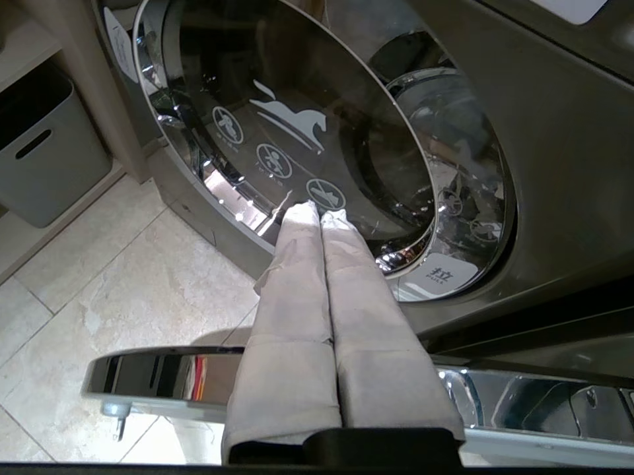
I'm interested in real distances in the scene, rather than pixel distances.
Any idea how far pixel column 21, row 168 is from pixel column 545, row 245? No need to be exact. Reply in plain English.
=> About 90 cm.
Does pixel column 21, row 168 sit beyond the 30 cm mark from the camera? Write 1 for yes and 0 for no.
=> 1
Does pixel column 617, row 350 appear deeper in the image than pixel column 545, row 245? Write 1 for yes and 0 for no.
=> 1
